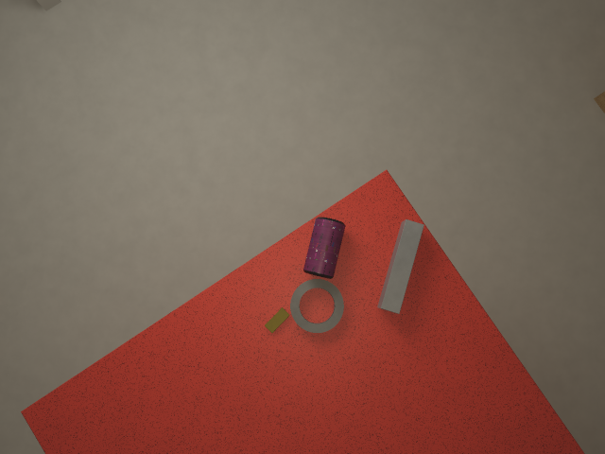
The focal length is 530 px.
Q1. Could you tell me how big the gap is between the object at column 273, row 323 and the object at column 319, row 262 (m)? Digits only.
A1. 0.090

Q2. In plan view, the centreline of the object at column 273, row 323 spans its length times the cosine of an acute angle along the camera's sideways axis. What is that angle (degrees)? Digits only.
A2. 46

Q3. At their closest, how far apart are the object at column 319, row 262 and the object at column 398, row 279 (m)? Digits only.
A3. 0.111

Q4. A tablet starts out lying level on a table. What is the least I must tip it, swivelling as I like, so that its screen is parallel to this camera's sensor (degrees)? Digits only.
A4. 7

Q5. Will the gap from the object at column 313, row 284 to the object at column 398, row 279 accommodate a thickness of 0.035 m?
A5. yep

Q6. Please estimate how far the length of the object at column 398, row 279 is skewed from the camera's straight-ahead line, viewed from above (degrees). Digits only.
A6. 16

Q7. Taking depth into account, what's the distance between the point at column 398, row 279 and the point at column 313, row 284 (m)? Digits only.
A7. 0.180

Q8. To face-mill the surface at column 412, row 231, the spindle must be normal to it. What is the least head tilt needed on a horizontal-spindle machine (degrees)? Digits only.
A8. 90

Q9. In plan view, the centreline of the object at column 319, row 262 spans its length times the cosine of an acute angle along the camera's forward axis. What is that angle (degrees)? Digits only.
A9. 13

